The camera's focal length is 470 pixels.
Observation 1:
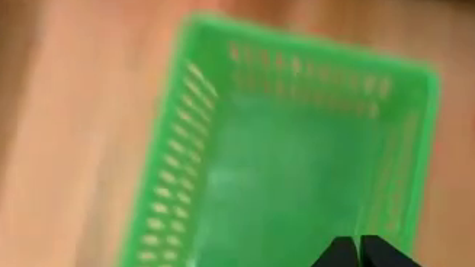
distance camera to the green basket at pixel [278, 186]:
24.6 centimetres.
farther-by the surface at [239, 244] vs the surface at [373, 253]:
15.2 centimetres.
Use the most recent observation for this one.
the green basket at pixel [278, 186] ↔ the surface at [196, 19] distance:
9.2 centimetres.
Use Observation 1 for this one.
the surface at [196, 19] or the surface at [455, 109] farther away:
The surface at [455, 109].
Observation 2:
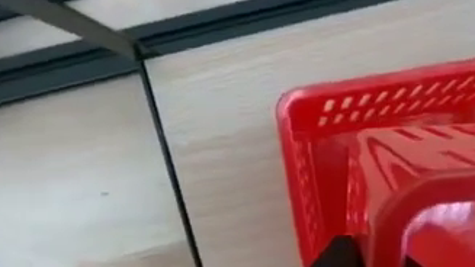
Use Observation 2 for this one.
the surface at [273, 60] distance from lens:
22.3 centimetres.
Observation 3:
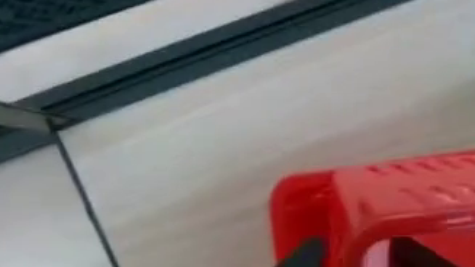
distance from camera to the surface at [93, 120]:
19.3 centimetres.
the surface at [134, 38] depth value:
23.0 centimetres.
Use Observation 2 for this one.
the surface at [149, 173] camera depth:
26.8 centimetres.
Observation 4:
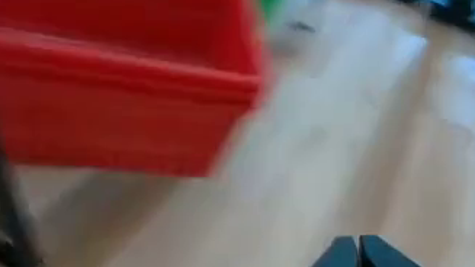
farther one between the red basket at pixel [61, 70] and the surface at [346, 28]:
The surface at [346, 28].
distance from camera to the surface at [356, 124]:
39.3 centimetres.
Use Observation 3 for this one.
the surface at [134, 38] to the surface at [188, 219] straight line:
9.1 centimetres.
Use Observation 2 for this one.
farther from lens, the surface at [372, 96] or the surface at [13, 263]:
The surface at [13, 263].
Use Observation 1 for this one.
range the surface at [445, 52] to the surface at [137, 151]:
17.6 centimetres.
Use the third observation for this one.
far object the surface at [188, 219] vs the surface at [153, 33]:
The surface at [153, 33].
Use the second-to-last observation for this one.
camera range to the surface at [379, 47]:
19.6 centimetres.
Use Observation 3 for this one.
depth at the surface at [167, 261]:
18.9 centimetres.
